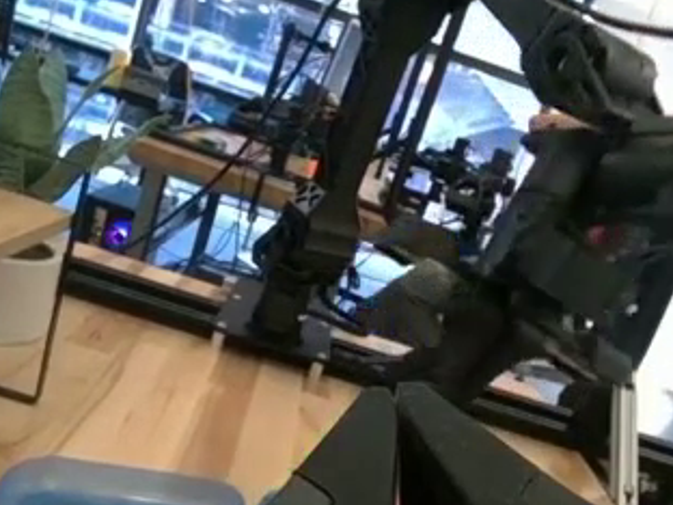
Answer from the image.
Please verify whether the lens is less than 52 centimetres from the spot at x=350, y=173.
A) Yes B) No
B
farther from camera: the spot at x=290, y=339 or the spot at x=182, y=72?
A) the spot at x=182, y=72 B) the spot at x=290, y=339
A
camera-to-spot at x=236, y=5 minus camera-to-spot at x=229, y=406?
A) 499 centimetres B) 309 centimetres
B
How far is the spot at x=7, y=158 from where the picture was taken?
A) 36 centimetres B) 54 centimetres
B
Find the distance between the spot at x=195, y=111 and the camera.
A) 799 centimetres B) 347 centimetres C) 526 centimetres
B
